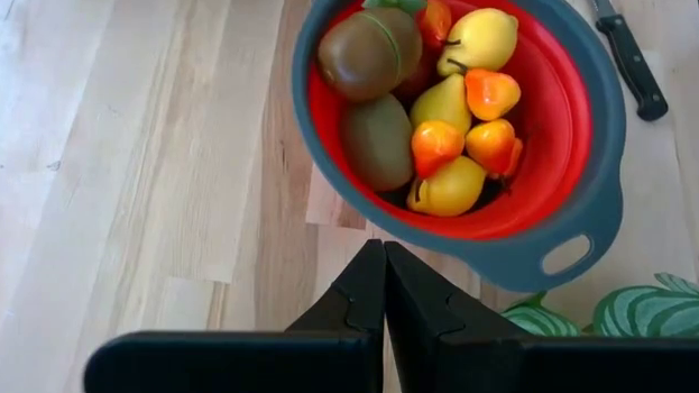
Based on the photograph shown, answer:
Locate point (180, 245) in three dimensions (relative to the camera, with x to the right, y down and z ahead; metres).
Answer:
(-0.117, 0.034, 0.250)

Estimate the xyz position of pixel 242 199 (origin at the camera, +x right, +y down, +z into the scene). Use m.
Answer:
(-0.077, 0.002, 0.263)

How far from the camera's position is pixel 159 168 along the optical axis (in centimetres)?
26.3

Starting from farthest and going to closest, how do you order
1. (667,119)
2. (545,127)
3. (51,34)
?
(667,119)
(51,34)
(545,127)

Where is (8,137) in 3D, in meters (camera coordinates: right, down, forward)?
(-0.244, -0.042, 0.258)

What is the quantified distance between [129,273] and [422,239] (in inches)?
7.69

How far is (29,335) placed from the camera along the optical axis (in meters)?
0.23

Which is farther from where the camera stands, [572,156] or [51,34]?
[51,34]

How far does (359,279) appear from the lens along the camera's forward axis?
7.9cm

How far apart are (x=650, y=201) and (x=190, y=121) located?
14.76 inches

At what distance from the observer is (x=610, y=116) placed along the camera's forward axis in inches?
8.59

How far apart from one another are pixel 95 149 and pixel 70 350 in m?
0.14

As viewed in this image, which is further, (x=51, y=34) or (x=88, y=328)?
(x=51, y=34)

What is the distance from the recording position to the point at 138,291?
239 millimetres

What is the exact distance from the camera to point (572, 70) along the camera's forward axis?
242mm

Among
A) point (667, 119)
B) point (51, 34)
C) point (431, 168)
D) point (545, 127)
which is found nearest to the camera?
point (431, 168)

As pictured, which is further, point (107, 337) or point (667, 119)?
point (667, 119)

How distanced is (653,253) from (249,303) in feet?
1.02

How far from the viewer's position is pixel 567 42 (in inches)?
9.48

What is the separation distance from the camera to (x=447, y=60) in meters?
0.25

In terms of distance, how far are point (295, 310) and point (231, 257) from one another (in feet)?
0.19

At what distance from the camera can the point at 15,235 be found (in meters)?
0.24

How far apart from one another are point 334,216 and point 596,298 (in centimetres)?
20.6
